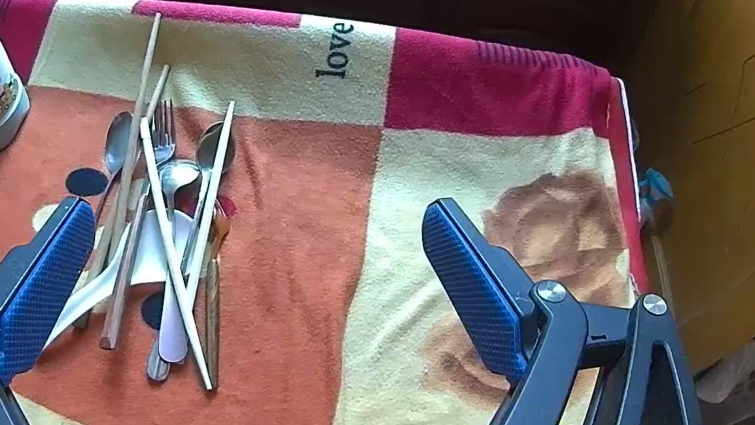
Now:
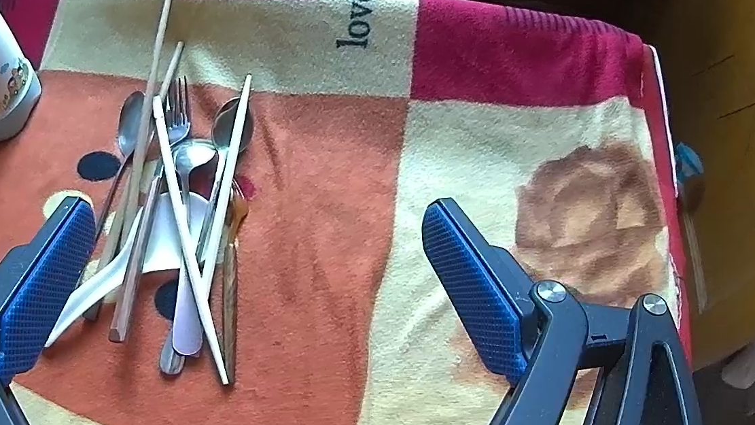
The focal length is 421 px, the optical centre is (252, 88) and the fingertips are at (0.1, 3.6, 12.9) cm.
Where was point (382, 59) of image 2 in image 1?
[359, 89]
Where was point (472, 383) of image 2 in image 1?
[440, 391]
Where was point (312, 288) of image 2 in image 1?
[290, 300]
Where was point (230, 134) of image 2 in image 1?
[213, 155]
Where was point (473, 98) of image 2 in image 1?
[443, 128]
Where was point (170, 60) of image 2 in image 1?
[157, 82]
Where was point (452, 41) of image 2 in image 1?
[426, 73]
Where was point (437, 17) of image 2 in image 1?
[413, 50]
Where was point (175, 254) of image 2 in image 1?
[161, 268]
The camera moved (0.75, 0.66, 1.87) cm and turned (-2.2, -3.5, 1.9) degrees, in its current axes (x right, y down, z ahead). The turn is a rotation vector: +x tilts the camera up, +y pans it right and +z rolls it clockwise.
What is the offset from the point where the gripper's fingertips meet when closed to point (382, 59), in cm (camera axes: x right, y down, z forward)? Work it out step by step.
Match in image 1: (359, 89)
Lens distortion: small
With the camera's turn undone = (359, 89) rotated by (2.2, 3.5, -1.9) degrees = (387, 69)
Shift in y = 69 - 59 = 10 px
Pixels from centre = 69 - 88 = -19 px
Depth = (focal length * move down - pixels from centre * move ahead) / shift = (421 * 0.66 - (-19) * 1.87) / 10 = (277.86 - (-35.53)) / 10 = 313.39 / 10 = 31.3 cm
Right of the camera ~ 10.1 cm
Down from the camera ~ -2.2 cm
Offset = (right, down, depth) - fingertips = (10.1, -2.2, 31.3) - (0.1, 3.6, 12.9) = (10.0, -5.8, 18.4) cm
Between the fingers? no
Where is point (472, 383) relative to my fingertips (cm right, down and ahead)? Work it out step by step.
Match in image 1: (440, 391)
Lens distortion: large, but it has little effect on this depth
With the camera's turn undone = (440, 391) rotated by (2.2, 3.5, -1.9) degrees = (476, 369)
Shift in y = 369 - 383 = -14 px
Pixels from centre = 369 - 88 = 281 px
Depth = (focal length * move down - pixels from centre * move ahead) / shift = (421 * 0.66 - 281 * 1.87) / (-14) = (277.86 - 525.47) / (-14) = -247.61 / (-14) = 17.7 cm
Right of the camera ~ 13.0 cm
Down from the camera ~ 17.5 cm
Offset = (right, down, depth) - fingertips = (13.0, 17.5, 17.7) - (0.1, 3.6, 12.9) = (12.9, 13.9, 4.8) cm
Between the fingers? no
